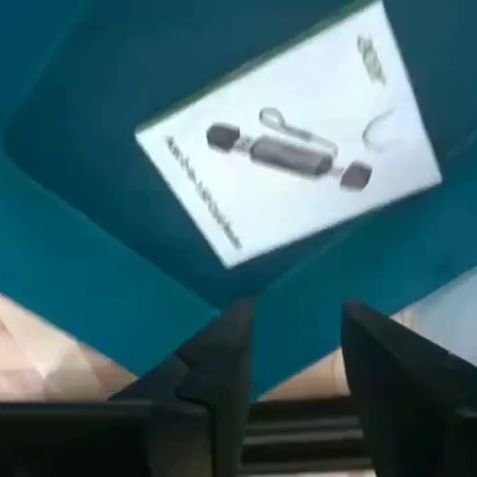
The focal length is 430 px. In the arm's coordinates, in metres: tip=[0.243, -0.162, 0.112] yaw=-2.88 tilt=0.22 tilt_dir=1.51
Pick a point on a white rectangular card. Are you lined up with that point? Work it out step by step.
White rectangular card: pixel (288, 130)
Going straight down, the gripper lands at: (296, 162)
Error right in the picture: about -0.004 m
Error up in the picture: about 0.015 m
Picture right, in the arm's axes = (cos(yaw), sin(yaw)) = (cos(-2.88), sin(-2.88)) = (-0.966, -0.259)
Picture up, in the arm's axes = (-sin(yaw), cos(yaw)) = (0.259, -0.966)
Move = error right * picture right + error up * picture up = -0.004 * (-0.966, -0.259) + 0.015 * (0.259, -0.966) = (0.008, -0.013) m
New position = tip + move = (0.243, -0.162) + (0.008, -0.013) = (0.251, -0.175) m
Length of the move = sqrt(0.008^2 + (-0.013)^2) = 0.015 m
Lined up (within 0.02 m)? 0.015 < 0.02, so yes
